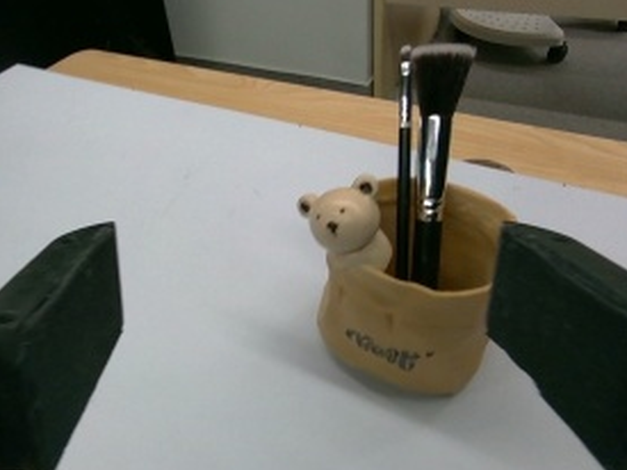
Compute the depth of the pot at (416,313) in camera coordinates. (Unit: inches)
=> 7.8 in
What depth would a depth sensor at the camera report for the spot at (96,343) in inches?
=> 3.1 in
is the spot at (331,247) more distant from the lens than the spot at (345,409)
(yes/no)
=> No
